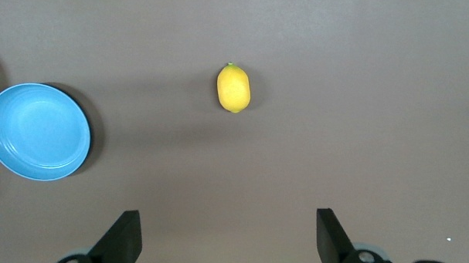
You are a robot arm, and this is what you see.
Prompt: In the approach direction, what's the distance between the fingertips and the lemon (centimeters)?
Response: 36.9 cm

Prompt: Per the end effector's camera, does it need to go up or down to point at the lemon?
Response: Up

